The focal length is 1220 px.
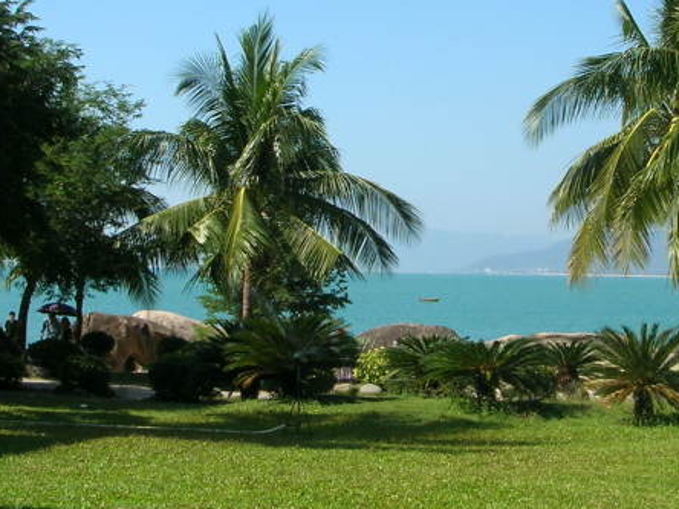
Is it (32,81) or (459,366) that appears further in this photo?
(32,81)

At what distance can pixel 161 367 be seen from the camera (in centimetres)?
2183

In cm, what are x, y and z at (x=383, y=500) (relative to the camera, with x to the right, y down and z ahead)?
(36, 197, 998)

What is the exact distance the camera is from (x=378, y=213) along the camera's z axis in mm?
26933

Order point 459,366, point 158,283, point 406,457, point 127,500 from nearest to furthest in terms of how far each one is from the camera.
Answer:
1. point 127,500
2. point 406,457
3. point 459,366
4. point 158,283

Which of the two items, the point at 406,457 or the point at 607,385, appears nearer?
the point at 406,457

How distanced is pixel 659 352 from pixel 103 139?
17668 mm

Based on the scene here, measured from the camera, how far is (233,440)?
14.8 m

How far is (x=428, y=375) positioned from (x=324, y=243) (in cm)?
738

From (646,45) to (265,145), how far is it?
8645 millimetres

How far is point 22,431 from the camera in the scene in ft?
50.4

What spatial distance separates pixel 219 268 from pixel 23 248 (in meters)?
5.24

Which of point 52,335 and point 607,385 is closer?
point 607,385

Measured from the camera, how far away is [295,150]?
2577 cm

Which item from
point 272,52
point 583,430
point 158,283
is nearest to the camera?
point 583,430

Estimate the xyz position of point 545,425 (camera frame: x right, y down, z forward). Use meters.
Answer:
(2.67, 2.22, 15.81)

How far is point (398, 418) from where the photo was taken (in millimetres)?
17278

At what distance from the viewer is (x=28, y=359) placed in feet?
90.9

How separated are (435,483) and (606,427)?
5.15 meters

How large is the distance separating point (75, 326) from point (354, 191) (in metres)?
10.8

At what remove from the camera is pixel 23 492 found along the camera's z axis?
411 inches

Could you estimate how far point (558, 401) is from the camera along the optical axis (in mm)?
17722

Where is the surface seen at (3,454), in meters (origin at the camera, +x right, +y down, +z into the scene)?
(-3.33, 2.00, 13.00)
